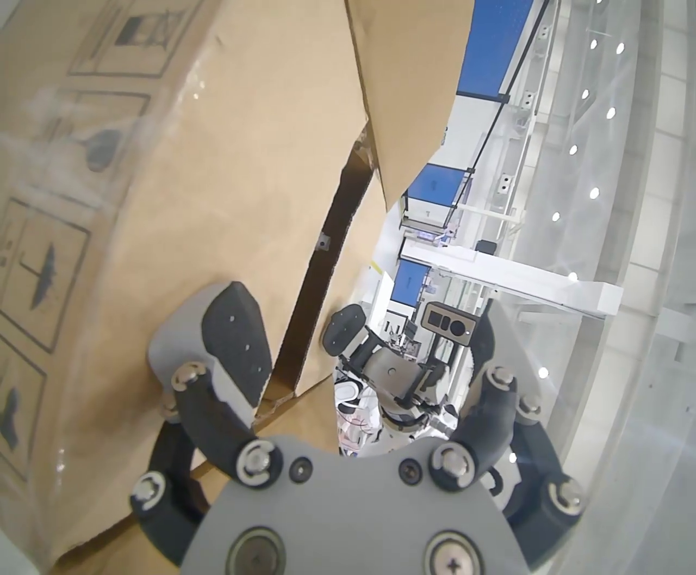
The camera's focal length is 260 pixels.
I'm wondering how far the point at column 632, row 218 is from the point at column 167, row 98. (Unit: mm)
5721 millimetres
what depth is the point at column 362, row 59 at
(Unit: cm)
13.9 centimetres
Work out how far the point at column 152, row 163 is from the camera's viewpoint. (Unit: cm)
6.2 centimetres
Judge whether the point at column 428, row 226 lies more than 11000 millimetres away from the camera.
No
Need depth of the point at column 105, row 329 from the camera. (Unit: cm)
6.3 centimetres
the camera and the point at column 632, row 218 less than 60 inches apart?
No
